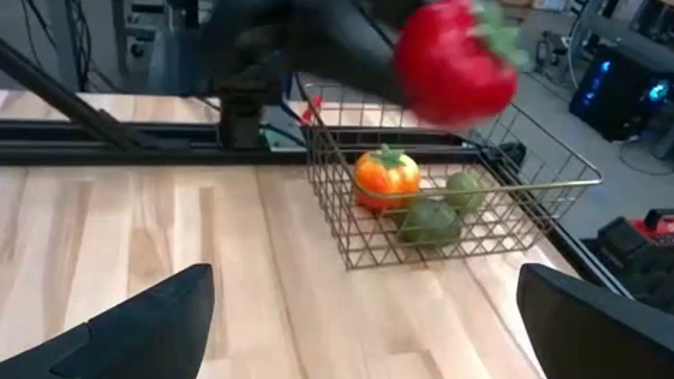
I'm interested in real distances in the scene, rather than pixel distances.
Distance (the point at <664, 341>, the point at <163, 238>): 46 cm
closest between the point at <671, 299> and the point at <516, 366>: The point at <516, 366>
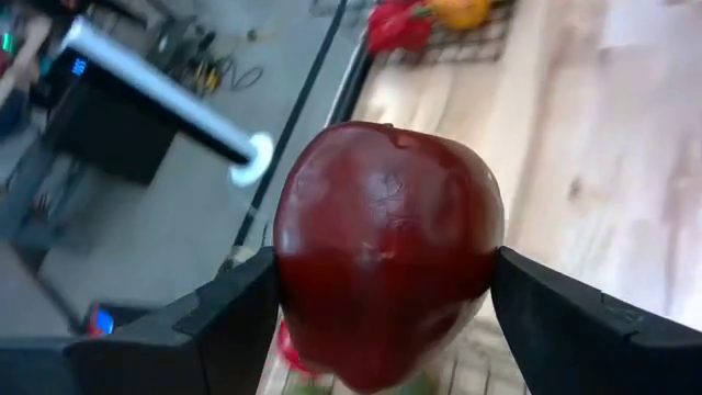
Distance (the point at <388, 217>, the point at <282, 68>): 226 cm
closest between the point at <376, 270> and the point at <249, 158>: The point at <376, 270>
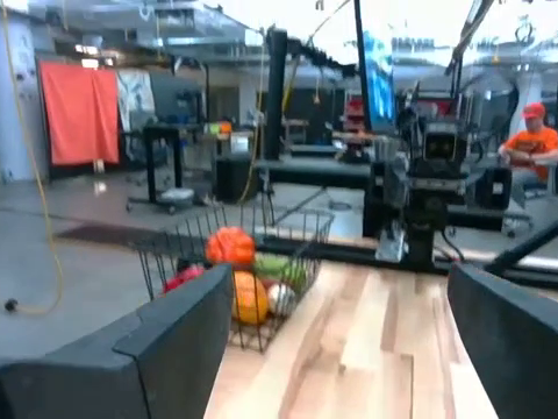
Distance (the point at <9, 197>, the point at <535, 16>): 672 cm
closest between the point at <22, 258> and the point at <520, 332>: The point at <520, 332>
